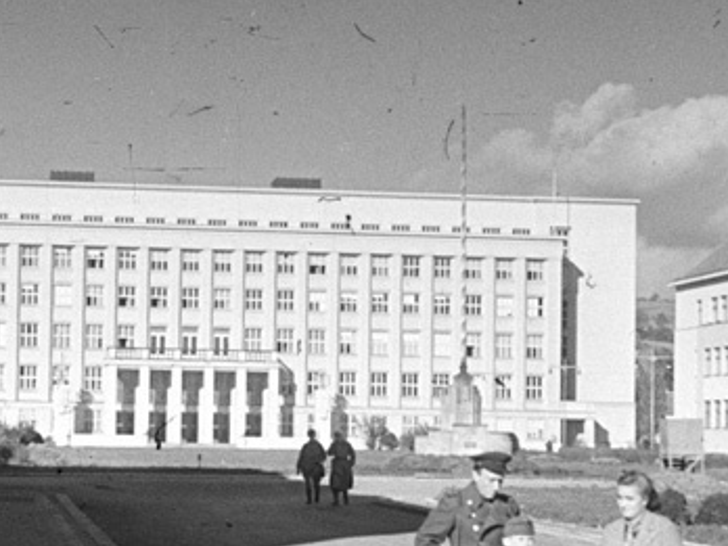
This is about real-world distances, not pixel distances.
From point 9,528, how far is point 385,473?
117 ft

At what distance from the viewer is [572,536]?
31.7 meters

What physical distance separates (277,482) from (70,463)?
1808 cm

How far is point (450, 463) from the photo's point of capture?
229 ft

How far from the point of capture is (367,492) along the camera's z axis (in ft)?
165

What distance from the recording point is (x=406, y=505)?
136ft

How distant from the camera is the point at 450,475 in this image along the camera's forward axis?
63794 millimetres

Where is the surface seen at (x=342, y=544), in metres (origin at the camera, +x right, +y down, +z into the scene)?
(-0.33, 4.13, 28.68)

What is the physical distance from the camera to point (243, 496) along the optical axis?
156 ft

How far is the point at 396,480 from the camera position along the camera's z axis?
60245 millimetres

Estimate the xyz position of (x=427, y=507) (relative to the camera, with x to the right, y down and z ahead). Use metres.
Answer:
(1.35, 4.95, 39.90)

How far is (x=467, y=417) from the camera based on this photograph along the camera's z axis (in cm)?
7108

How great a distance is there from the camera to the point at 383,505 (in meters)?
42.6

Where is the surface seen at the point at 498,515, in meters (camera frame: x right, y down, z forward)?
(0.80, 1.44, 11.23)
